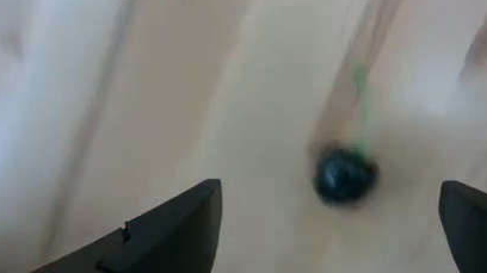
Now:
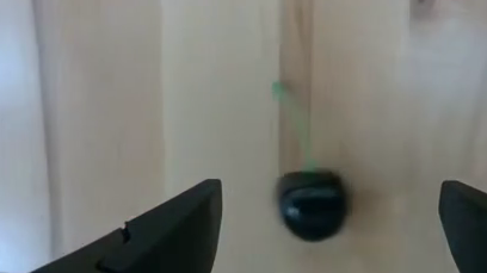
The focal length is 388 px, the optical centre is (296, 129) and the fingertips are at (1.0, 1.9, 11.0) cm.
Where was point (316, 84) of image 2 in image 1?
[370, 84]
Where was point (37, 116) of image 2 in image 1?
[110, 26]
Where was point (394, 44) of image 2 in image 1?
[445, 77]
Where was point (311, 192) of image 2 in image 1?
[347, 166]
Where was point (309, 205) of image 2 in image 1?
[343, 176]
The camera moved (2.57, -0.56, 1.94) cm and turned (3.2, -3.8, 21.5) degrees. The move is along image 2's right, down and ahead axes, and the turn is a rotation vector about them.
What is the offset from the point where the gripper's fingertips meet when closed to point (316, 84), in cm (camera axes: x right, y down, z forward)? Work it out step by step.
In image 1: (370, 84)
Lens distortion: small
With the camera's turn undone = (370, 84) rotated by (-3.2, 3.8, -21.5) degrees = (378, 76)
Disparity in x = 378 - 316 = 62 px
Pixels from centre = 378 - 296 = 82 px
Depth = (focal length * move right - pixels from centre * move ahead) / disparity = (388 * 2.57 - 82 * 1.94) / 62 = (997.16 - 159.08) / 62 = 838.08 / 62 = 13.5 cm
Right of the camera = (x - centre x) * depth / focal length = (316 - 296) * 13.5 / 388 = 0.7 cm
Down from the camera = (y - centre y) * depth / focal length = (84 - 129) * 13.5 / 388 = -1.6 cm
From the fingertips = (right, down, depth) - fingertips = (0.7, -1.6, 13.5) - (1.0, 1.9, 11.0) = (-0.3, -3.5, 2.5) cm
Between the fingers? no
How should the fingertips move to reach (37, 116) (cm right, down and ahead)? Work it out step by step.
In image 1: (110, 26)
Lens distortion: small
With the camera's turn undone = (110, 26) rotated by (-3.2, 3.8, -21.5) degrees = (122, 119)
Disparity in x = 122 - 37 = 85 px
Pixels from centre = 122 - 296 = -174 px
Depth = (focal length * move right - pixels from centre * move ahead) / disparity = (388 * 2.57 - (-174) * 1.94) / 85 = (997.16 - (-337.56)) / 85 = 1334.72 / 85 = 15.7 cm
Right of the camera ≈ -10.6 cm
Down from the camera ≈ -0.5 cm
From the fingertips = (right, down, depth) - fingertips = (-10.6, -0.5, 15.7) - (1.0, 1.9, 11.0) = (-11.6, -2.4, 4.7) cm
Between the fingers? no
